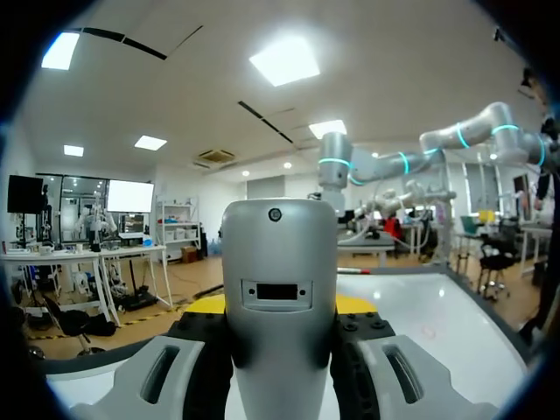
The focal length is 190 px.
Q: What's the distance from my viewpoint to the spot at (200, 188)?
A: 5.04 m
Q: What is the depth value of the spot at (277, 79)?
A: 1.70 m
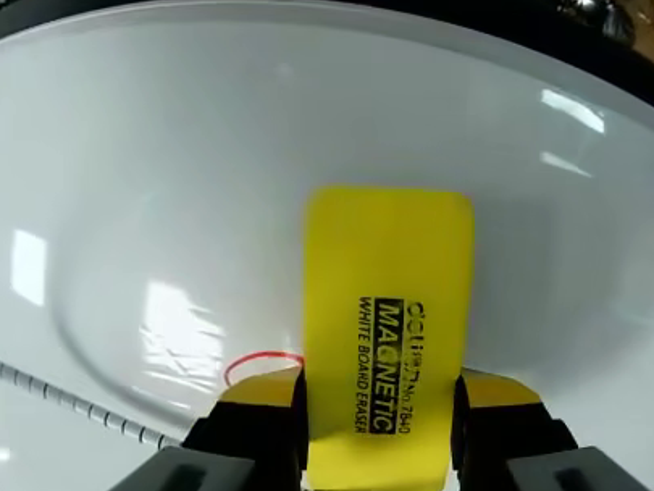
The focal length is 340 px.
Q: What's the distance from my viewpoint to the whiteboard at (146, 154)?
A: 0.14 m
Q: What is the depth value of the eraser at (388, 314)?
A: 0.09 m
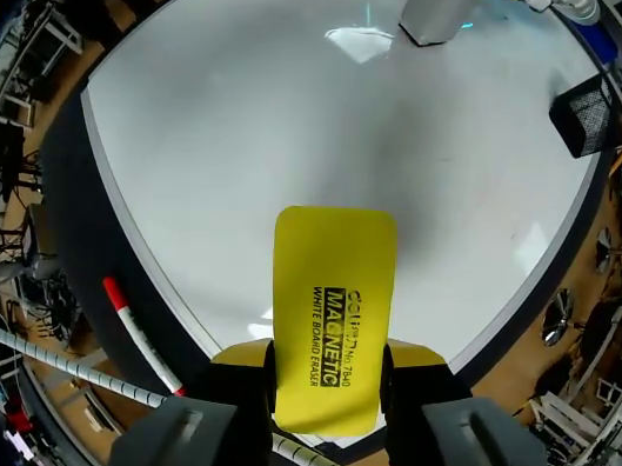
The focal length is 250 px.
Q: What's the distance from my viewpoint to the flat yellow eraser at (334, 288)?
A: 0.09 m
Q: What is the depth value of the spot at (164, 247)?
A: 0.19 m
